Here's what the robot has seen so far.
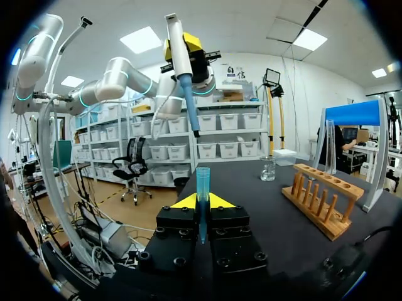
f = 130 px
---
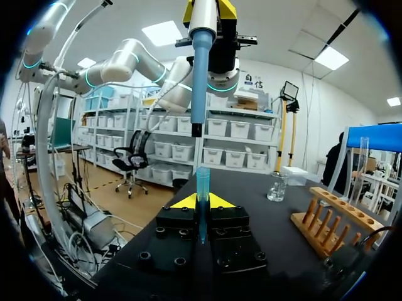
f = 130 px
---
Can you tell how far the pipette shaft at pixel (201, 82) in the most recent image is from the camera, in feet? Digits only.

0.3

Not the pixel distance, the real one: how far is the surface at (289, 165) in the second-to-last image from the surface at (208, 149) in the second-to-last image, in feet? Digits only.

4.7

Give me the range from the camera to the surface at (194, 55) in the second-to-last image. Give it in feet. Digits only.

0.7

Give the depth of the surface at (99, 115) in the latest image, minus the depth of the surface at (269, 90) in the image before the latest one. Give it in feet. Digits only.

2.9

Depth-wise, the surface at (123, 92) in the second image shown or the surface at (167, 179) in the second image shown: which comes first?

surface at (167, 179) in the second image shown

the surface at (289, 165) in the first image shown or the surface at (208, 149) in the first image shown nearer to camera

surface at (289, 165) in the first image shown

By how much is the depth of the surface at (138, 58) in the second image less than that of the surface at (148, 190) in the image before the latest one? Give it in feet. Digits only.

5.6

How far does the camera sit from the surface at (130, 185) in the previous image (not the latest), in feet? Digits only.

7.3

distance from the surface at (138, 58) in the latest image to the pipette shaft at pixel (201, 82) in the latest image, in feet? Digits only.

1.7

